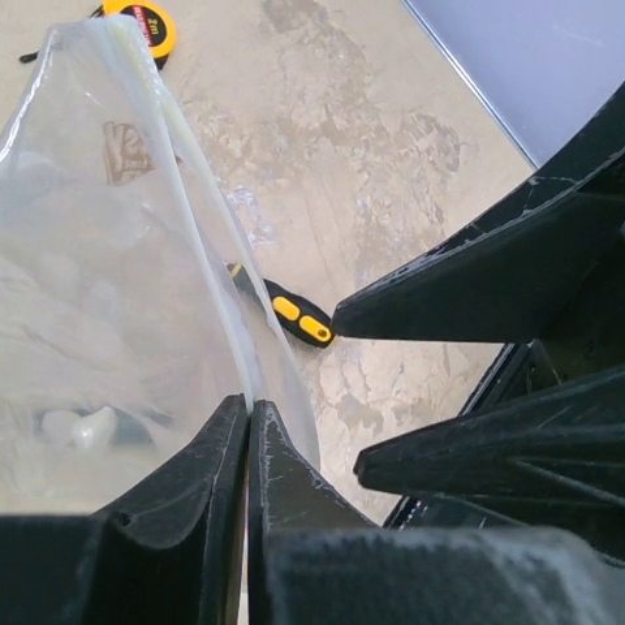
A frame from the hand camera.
Measured along the approach axis, the fingertips are short of the screwdriver located at <307, 324> by 21.6cm.
The lateral offset of the screwdriver located at <307, 324> from the gripper fingertips is 3.0cm right.
